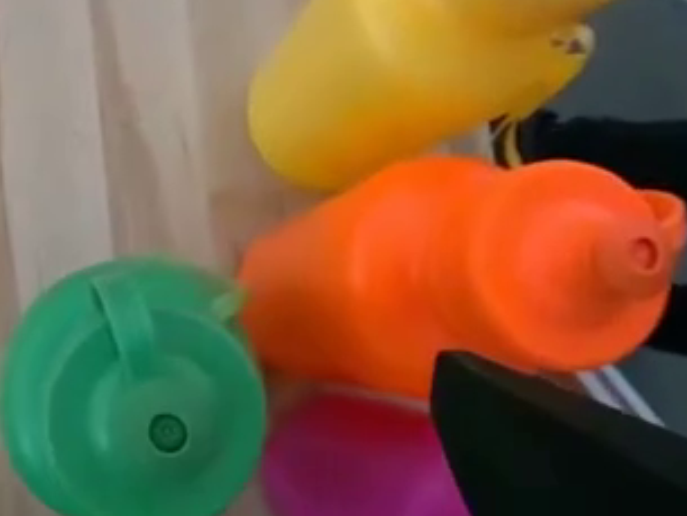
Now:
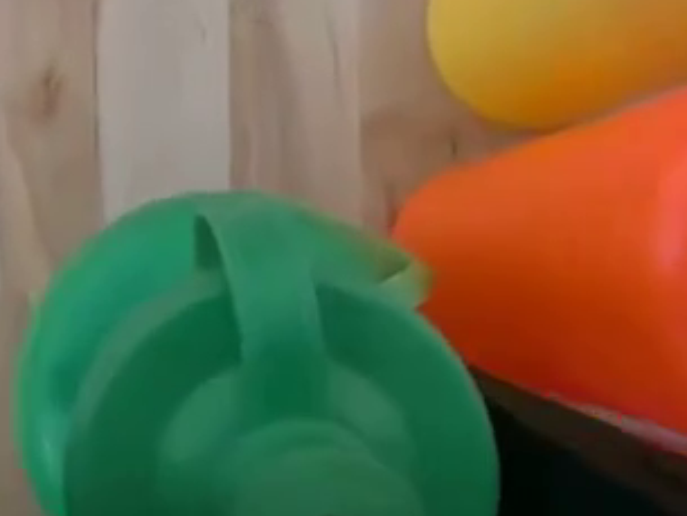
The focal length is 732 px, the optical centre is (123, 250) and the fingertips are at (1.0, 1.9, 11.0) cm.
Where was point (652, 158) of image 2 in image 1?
[351, 220]
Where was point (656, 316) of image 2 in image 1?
[354, 320]
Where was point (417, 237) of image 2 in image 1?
[251, 280]
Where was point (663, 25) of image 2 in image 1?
[377, 126]
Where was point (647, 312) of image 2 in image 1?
[352, 317]
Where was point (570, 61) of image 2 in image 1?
[334, 148]
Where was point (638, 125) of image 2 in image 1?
[351, 197]
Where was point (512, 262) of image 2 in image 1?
[295, 293]
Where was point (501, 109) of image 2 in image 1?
[305, 179]
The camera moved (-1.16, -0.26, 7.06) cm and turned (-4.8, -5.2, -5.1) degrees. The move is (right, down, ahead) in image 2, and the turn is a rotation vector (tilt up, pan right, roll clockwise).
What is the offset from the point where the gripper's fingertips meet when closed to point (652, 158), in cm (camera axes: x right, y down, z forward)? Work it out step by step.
Match in image 1: (351, 220)
Lens distortion: small
With the camera's turn undone = (351, 220) rotated by (4.8, 5.2, 5.1) degrees = (432, 181)
Parallax in x = 432 - 652 = -220 px
Pixels from centre = 432 - 123 = 309 px
Depth = (focal length · move right - pixels from centre · move ahead) / parallax = (732 · (-1.16) - 309 · 7.06) / (-220) = (-849.12 - 2181.54) / (-220) = -3030.66 / (-220) = 13.8 cm
Right of the camera = (x - centre x) · depth / focal length = (652 - 123) · 13.8 / 732 = 10.0 cm
Down from the camera = (y - centre y) · depth / focal length = (158 - 250) · 13.8 / 732 = -1.7 cm
From the fingertips = (right, down, depth) - fingertips = (10.0, -1.7, 13.8) - (1.0, 1.9, 11.0) = (9.0, -3.6, 2.8) cm
Would the fingertips close on that exact spot? no
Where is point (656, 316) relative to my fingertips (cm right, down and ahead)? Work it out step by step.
Match in image 1: (354, 320)
Lens distortion: small
With the camera's turn undone = (354, 320) rotated by (4.8, 5.2, 5.1) degrees = (423, 284)
Parallax in x = 423 - 656 = -233 px
Pixels from centre = 423 - 123 = 300 px
Depth = (focal length · move right - pixels from centre · move ahead) / parallax = (732 · (-1.16) - 300 · 7.06) / (-233) = (-849.12 - 2118) / (-233) = -2967.12 / (-233) = 12.7 cm
Right of the camera ≈ 9.4 cm
Down from the camera ≈ 1.2 cm
From the fingertips = (right, down, depth) - fingertips = (9.4, 1.2, 12.7) - (1.0, 1.9, 11.0) = (8.4, -0.7, 1.7) cm
Would the fingertips close on that exact spot? no
